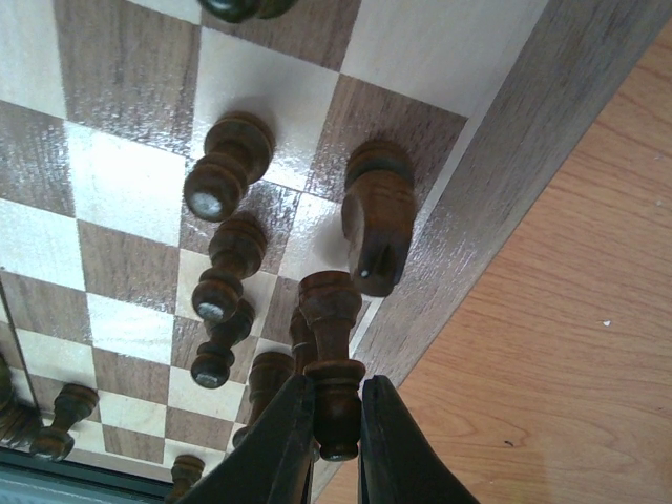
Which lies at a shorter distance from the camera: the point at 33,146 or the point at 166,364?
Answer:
Pretty sure it's the point at 33,146.
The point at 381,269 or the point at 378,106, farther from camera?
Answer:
Probably the point at 378,106.
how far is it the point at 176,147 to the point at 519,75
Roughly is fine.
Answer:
roughly 0.08 m
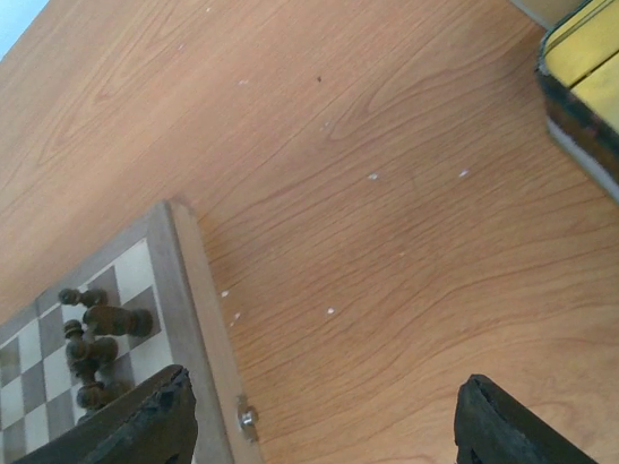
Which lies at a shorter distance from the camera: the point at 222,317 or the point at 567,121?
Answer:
Pretty sure it's the point at 567,121.
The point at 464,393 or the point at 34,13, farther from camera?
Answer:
Probably the point at 34,13.
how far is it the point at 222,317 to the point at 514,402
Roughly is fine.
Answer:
roughly 0.21 m
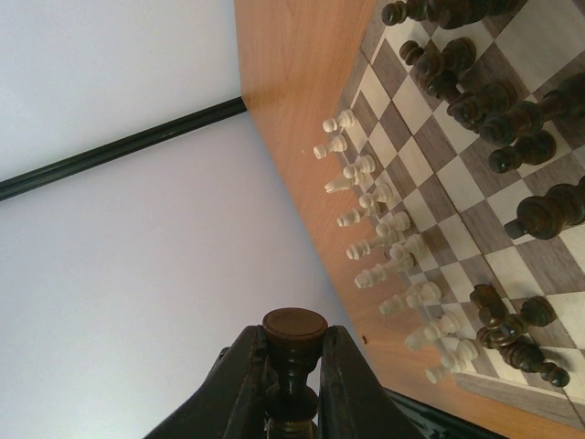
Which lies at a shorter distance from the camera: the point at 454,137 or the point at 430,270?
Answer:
Pretty sure it's the point at 454,137.
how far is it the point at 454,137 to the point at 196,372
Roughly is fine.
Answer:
roughly 0.69 m
